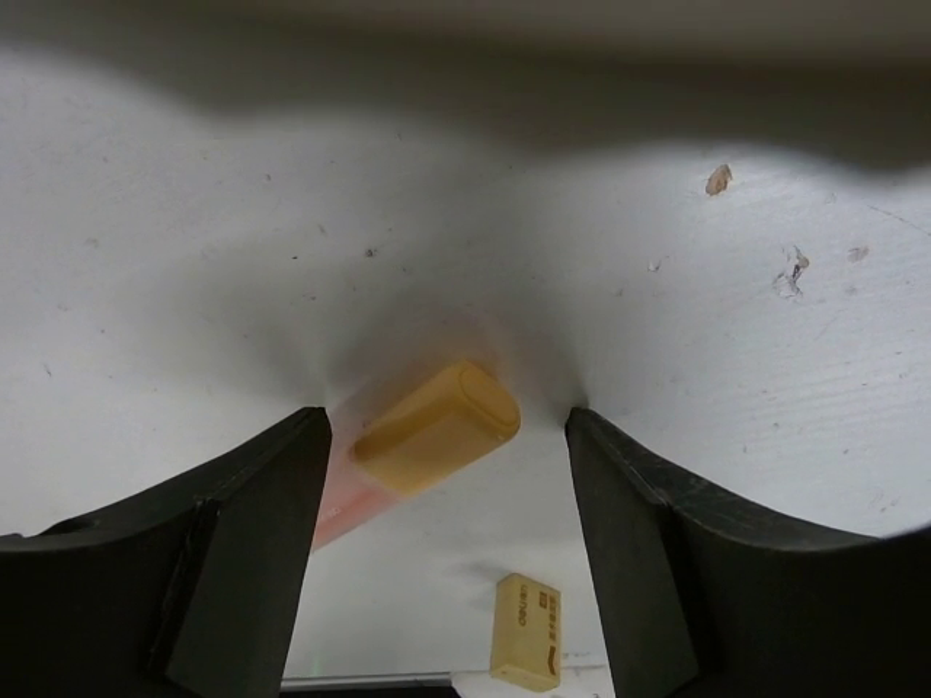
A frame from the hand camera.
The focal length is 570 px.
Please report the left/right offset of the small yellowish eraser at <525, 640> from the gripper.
Right 2.4 centimetres
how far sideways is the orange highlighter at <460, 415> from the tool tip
Right 0.4 centimetres
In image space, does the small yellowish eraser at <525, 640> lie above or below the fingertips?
Below
